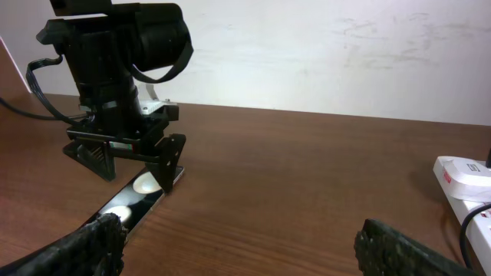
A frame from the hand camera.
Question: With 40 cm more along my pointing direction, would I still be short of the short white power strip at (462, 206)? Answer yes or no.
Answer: no

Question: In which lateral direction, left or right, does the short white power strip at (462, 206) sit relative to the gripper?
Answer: right

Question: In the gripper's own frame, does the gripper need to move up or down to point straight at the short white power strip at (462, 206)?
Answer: down

